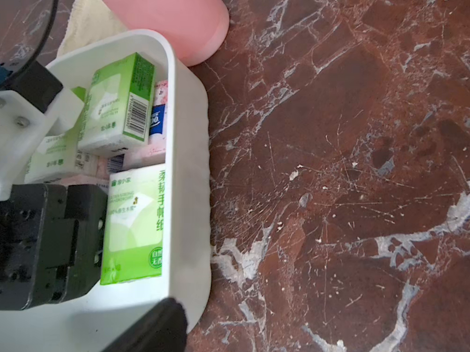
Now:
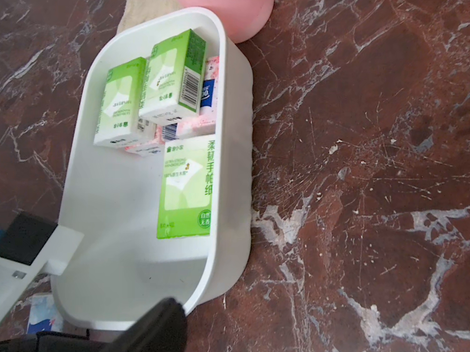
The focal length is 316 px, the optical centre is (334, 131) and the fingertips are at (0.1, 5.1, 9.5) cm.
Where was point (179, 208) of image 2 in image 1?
[126, 248]
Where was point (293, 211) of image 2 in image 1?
[252, 244]
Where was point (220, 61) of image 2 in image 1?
[169, 86]
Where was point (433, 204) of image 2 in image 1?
[396, 228]
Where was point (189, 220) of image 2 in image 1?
[139, 261]
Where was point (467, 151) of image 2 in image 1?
[428, 172]
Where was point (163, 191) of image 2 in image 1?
[107, 231]
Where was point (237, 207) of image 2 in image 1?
[194, 242]
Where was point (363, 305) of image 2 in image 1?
[329, 341]
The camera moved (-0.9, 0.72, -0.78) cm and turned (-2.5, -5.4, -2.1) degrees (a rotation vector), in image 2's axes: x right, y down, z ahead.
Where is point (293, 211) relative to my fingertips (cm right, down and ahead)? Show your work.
In image 1: (252, 244)
Lens distortion: small, but non-square pixels can throw off triangulation
Depth by eye ≈ 27.4 cm
Right of the camera ≈ -3.6 cm
Down from the camera ≈ 6.5 cm
From the fingertips = (right, down, depth) - fingertips = (-3.6, 6.5, 27.4) - (0.1, 5.1, 9.5) = (-3.7, 1.4, 17.9) cm
Between the fingers? no
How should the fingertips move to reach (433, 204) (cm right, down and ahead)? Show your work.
In image 1: (396, 228)
Lens distortion: small, but non-square pixels can throw off triangulation
Depth by eye ≈ 23.9 cm
Right of the camera ≈ 7.5 cm
Down from the camera ≈ 5.2 cm
From the fingertips = (right, down, depth) - fingertips = (7.5, 5.2, 23.9) - (0.1, 5.1, 9.5) = (7.4, 0.1, 14.4) cm
Between the fingers? no
